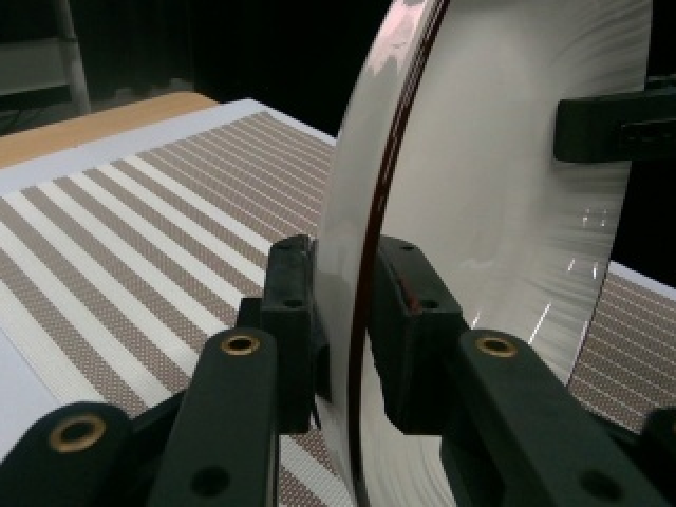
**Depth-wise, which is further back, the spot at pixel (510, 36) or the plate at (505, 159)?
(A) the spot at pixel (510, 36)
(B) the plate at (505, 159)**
(B)

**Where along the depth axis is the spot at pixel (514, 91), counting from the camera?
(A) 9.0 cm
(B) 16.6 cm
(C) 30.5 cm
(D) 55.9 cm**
(B)

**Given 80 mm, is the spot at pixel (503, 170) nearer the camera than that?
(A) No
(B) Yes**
(A)

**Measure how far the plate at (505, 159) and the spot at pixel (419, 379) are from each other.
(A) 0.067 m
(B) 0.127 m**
(B)

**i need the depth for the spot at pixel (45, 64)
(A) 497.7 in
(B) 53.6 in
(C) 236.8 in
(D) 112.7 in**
(B)

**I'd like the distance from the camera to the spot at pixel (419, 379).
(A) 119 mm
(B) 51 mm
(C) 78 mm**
(C)

